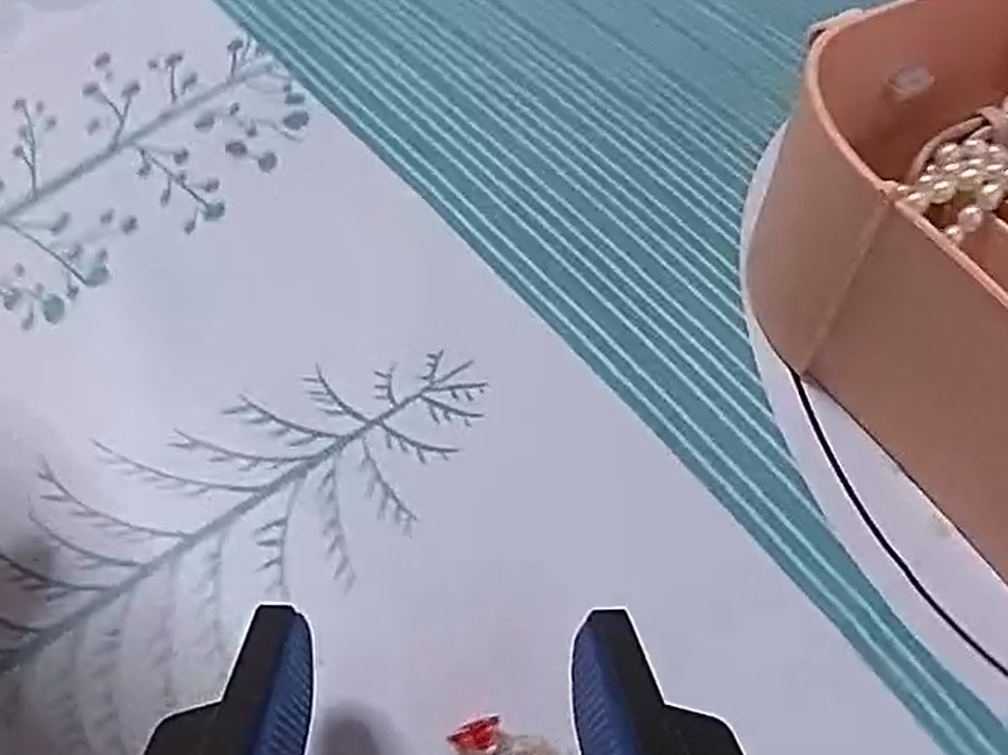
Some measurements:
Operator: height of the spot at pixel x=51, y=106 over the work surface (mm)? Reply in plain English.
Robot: Its height is 0 mm.
